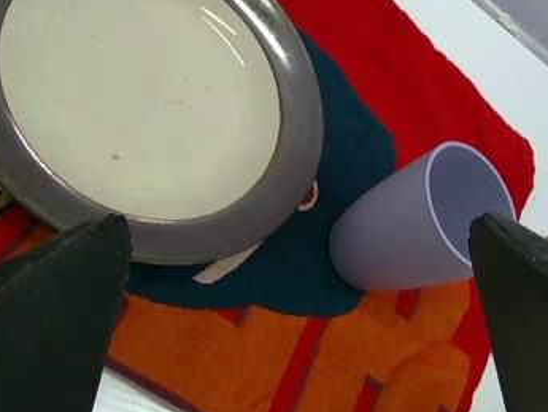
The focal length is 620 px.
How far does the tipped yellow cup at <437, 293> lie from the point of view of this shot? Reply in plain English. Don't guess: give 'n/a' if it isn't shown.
n/a
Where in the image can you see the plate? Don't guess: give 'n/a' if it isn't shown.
<288, 54>
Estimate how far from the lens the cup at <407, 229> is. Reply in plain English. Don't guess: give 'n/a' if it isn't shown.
In camera coordinates, the cup at <407, 229> has a depth of 34.4 centimetres.
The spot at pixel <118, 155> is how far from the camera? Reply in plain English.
Looking through the camera, the spot at pixel <118, 155> is about 34.4 centimetres away.
